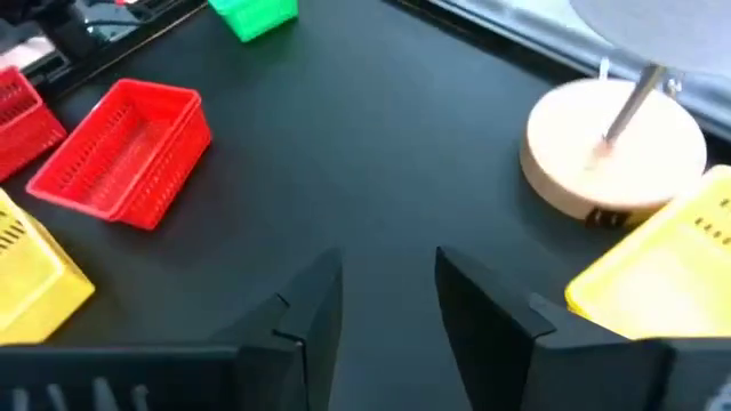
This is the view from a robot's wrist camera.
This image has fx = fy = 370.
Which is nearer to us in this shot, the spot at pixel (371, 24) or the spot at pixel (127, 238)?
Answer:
The spot at pixel (127, 238).
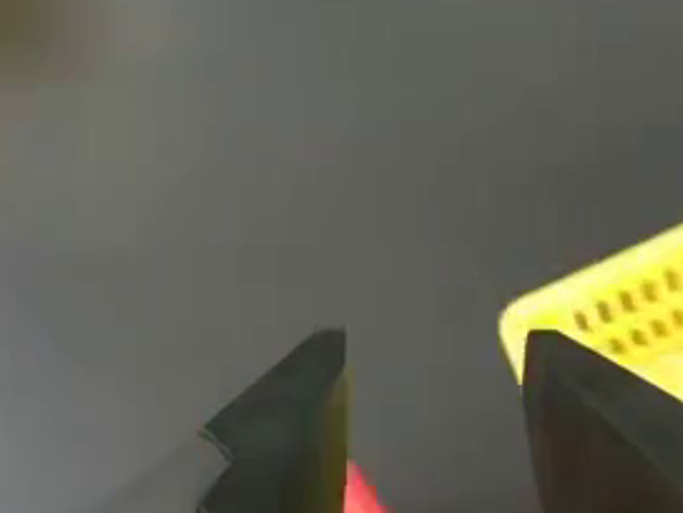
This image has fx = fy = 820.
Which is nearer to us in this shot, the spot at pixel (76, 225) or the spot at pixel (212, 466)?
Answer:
The spot at pixel (212, 466).
